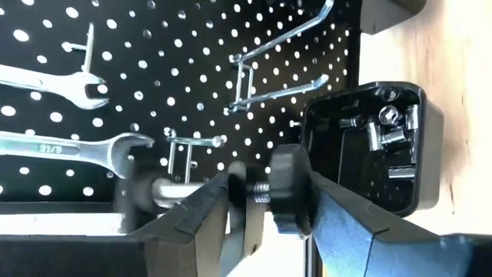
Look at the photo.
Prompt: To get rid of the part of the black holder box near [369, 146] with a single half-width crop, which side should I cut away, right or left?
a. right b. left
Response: a

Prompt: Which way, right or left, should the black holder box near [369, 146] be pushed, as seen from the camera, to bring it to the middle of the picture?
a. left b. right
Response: a

